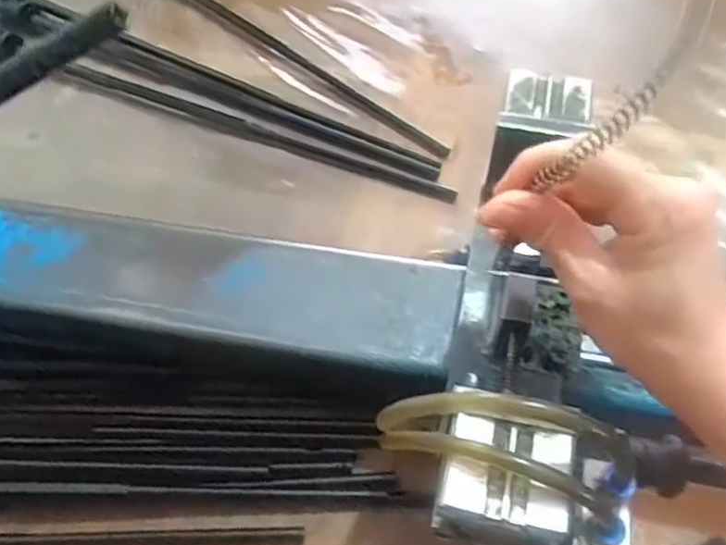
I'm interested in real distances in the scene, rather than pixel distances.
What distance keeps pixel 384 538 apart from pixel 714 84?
1.659 feet

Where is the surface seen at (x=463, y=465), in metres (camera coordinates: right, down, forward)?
(0.041, 0.079, 0.268)

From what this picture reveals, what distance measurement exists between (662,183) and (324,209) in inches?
13.35

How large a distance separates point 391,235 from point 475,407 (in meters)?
0.290

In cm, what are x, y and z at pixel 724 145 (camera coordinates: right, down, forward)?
(32.0, -11.2, 58.2)

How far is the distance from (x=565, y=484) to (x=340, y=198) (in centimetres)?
33.8

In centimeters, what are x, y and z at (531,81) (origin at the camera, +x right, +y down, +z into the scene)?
(10.1, -11.4, 39.9)

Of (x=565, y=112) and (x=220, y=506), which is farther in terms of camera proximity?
(x=220, y=506)

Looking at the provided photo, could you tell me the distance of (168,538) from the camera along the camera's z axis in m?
0.408

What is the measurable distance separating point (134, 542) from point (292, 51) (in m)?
0.432

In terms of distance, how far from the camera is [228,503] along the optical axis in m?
0.423

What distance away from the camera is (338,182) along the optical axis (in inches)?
21.79

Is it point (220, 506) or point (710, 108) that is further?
point (710, 108)

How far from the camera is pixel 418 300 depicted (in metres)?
0.405

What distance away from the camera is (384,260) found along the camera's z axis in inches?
16.57

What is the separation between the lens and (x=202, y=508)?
42.0cm

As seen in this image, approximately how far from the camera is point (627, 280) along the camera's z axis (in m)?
0.252

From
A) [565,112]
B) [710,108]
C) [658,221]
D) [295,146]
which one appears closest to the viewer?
[658,221]

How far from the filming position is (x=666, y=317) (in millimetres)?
246

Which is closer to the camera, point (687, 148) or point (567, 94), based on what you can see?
point (567, 94)

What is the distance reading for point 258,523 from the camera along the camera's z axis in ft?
1.362

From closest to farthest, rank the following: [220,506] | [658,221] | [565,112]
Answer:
[658,221]
[565,112]
[220,506]

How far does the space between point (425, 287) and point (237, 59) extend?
0.299m
